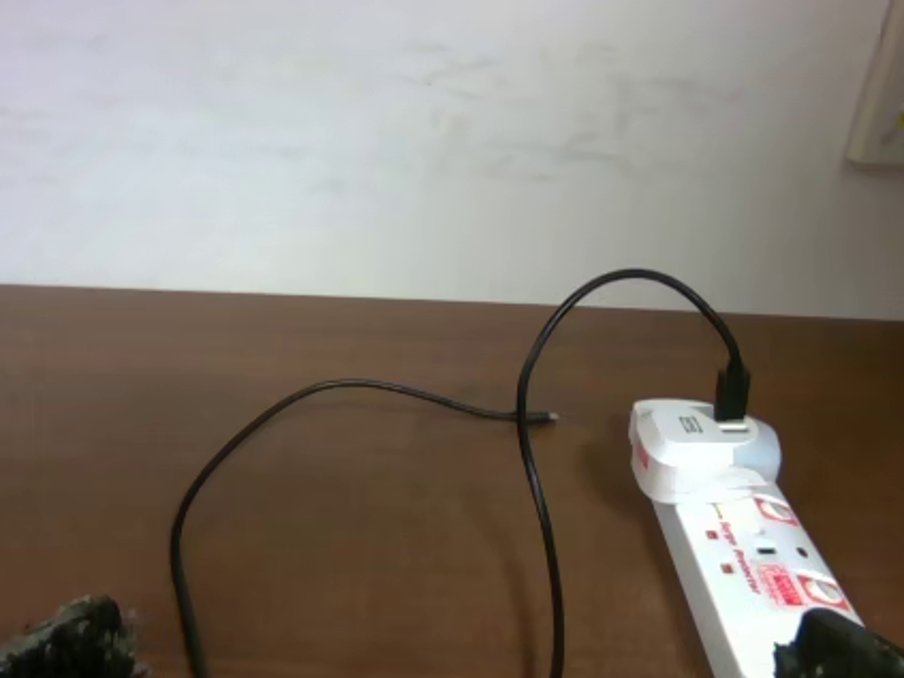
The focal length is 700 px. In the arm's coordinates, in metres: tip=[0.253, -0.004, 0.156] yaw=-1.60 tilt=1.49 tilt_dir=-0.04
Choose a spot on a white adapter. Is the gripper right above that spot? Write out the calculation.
White adapter: pixel (702, 445)
Going straight down, the gripper lands: below the image
Gap right in the image ≈ 0.123 m
Gap up in the image ≈ 0.221 m
Image right, in the arm's axes = (cos(yaw), sin(yaw)) = (cos(-1.60), sin(-1.60)) = (-0.029, -1.000)
Image up, in the arm's axes = (-sin(yaw), cos(yaw)) = (1.000, -0.029)
Move = gap right × image right + gap up × image up = 0.123 × (-0.029, -1.000) + 0.221 × (1.000, -0.029) = (0.217, -0.129) m
New position = tip + move = (0.253, -0.004) + (0.217, -0.129) = (0.470, -0.133) m
Distance to move = √(0.217² + (-0.129)²) = 0.252 m
Lined up (within 0.02 m)? 0.252 ≥ 0.02, so no
